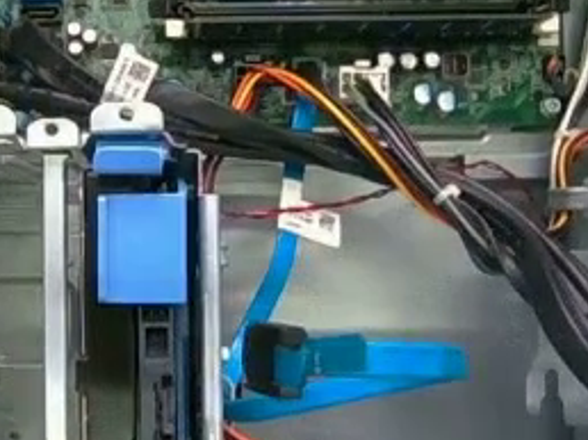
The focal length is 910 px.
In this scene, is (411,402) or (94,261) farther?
(411,402)

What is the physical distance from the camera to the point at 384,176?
319 mm

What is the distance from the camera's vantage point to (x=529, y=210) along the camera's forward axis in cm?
38.4

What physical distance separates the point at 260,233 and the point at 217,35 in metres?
0.083

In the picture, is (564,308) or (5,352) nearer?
(564,308)

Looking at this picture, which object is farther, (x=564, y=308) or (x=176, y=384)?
(x=564, y=308)

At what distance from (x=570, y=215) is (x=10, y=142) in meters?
0.219

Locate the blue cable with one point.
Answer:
(365, 368)

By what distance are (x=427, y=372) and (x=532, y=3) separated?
0.559 feet

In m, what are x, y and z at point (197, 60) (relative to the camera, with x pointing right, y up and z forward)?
(-0.039, 0.063, 0.358)

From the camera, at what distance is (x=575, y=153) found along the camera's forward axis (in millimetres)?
360

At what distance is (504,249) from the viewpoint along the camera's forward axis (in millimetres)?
313

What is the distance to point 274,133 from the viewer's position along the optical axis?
30.0 cm

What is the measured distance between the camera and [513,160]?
38.5 cm

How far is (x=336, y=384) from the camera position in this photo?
0.265 metres

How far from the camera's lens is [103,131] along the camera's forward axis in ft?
0.702

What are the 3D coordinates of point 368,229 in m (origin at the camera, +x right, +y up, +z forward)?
(0.030, -0.004, 0.387)
